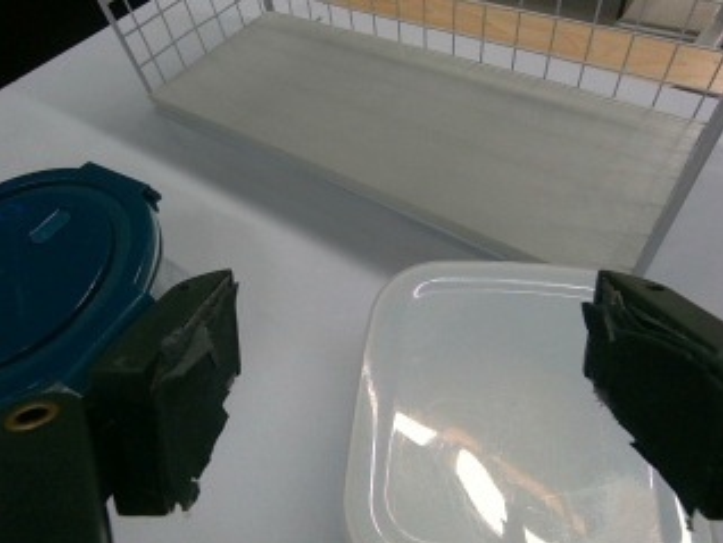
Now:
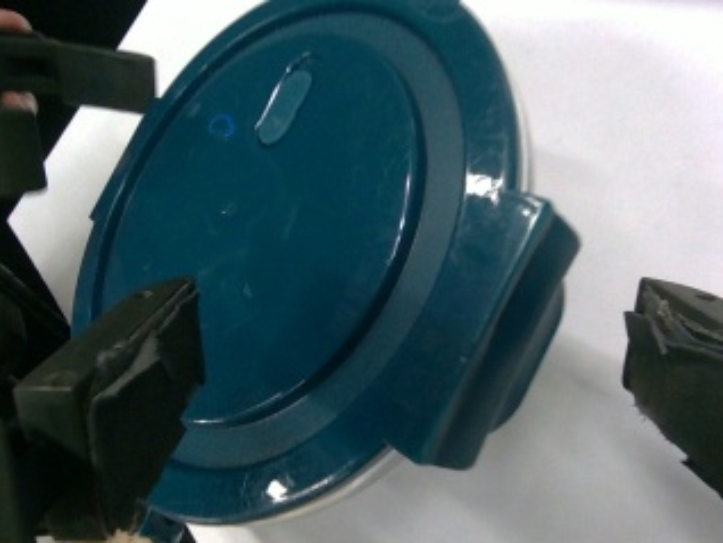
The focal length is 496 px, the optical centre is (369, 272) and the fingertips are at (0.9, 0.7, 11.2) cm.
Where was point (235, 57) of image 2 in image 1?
[25, 192]
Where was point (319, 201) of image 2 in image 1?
[55, 279]
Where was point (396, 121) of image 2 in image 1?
[103, 248]
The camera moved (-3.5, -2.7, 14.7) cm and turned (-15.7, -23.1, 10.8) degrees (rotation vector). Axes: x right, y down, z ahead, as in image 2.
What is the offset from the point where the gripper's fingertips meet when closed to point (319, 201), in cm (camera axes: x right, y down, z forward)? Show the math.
Match in image 1: (55, 279)
Lens distortion: too large to triangulate
Depth: about 11.0 cm
Right of the camera = (x - centre x) * depth / focal length = (319 - 369) * 11.0 / 496 = -1.1 cm
Down from the camera = (y - centre y) * depth / focal length = (201 - 272) * 11.0 / 496 = -1.6 cm
From the fingertips = (right, down, depth) - fingertips = (-1.1, -1.6, 11.0) - (0.9, 0.7, 11.2) = (-2.0, -2.3, -0.2) cm
Would the fingertips close on that exact spot? no
